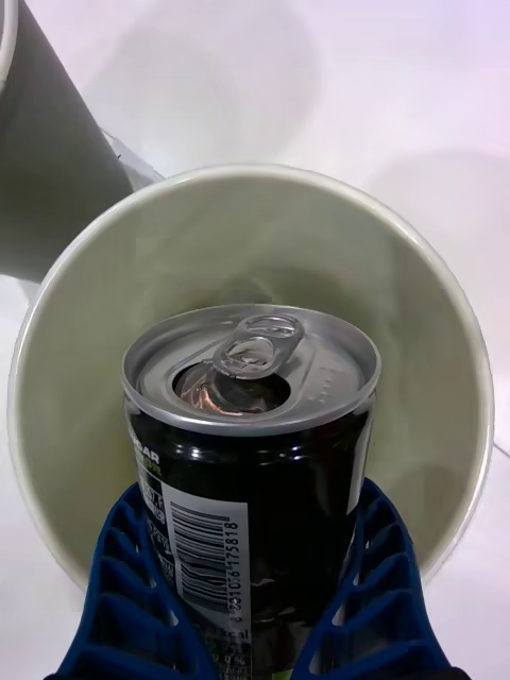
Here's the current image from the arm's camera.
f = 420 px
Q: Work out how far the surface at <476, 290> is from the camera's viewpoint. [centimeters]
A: 38.8 cm.
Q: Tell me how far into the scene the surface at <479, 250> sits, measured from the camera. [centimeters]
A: 39.1 cm.
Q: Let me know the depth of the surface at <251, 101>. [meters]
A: 0.426 m.
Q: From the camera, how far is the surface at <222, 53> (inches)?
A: 17.1 in.
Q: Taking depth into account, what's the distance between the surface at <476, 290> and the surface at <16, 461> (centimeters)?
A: 38.9 cm.
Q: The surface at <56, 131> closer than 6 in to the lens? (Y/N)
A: N.
